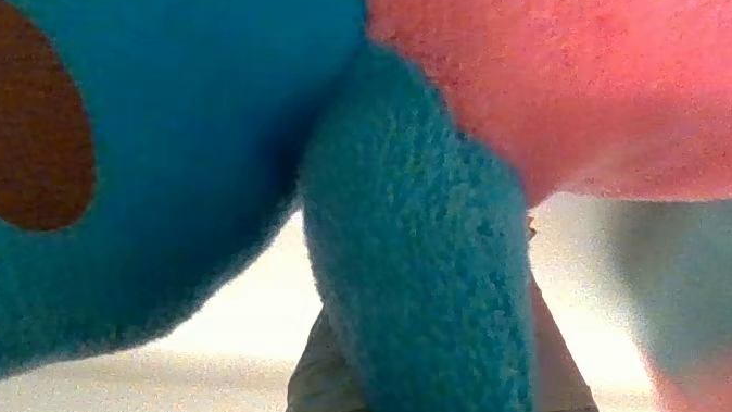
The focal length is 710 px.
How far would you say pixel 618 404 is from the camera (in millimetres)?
233

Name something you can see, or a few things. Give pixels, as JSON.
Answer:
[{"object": "teal-blue toy", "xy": [92, 37]}]

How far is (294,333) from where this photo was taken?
0.640 feet

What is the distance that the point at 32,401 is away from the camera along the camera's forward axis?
0.615 feet

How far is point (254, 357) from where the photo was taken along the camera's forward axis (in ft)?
0.638

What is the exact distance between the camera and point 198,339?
0.190 m

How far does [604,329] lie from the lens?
21.5 centimetres

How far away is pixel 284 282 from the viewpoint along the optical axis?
0.628 ft

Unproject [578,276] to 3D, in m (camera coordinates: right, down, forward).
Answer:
(0.062, 0.021, 0.207)

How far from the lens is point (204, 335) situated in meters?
0.190
